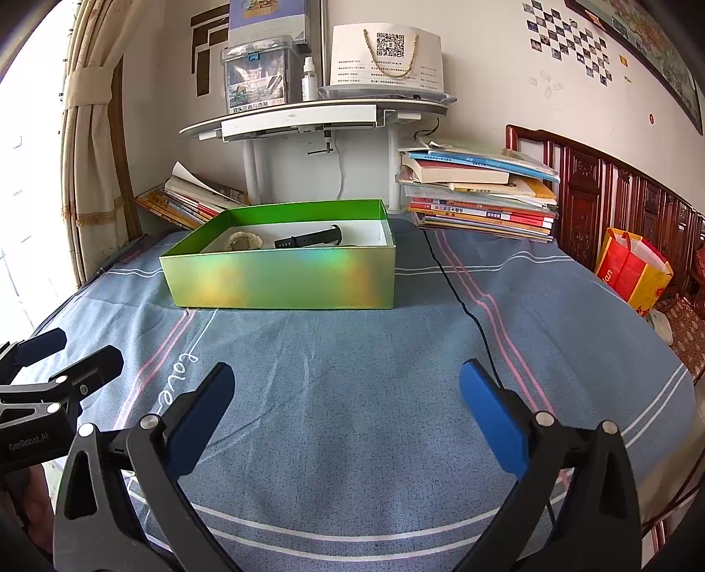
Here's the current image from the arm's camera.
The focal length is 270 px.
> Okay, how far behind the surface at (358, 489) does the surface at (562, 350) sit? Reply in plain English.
The surface at (562, 350) sits 7.9 centimetres further back.
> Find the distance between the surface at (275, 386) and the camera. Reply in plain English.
20.6 centimetres or so.
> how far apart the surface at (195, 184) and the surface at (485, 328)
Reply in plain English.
I'd say 62.3 centimetres.
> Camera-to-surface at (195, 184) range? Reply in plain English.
Its depth is about 51.9 centimetres.
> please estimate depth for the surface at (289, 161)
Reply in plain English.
It's 63.9 centimetres away.
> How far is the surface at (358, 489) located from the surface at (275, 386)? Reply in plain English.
My estimate is 10.8 centimetres.
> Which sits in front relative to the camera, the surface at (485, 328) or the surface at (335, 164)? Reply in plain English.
Should be the surface at (485, 328).
